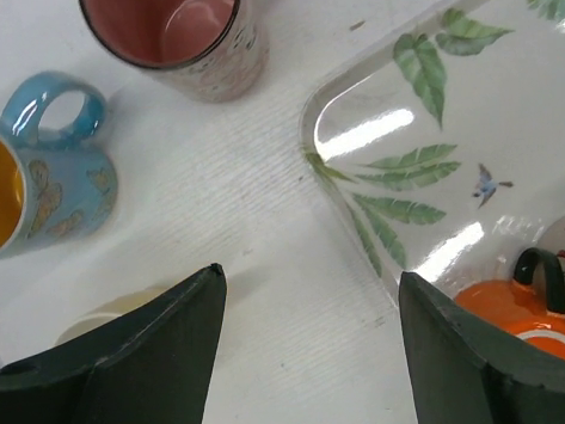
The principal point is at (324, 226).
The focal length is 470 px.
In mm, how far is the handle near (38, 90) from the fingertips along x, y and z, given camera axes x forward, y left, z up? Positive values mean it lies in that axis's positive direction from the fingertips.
(120, 161, 96)

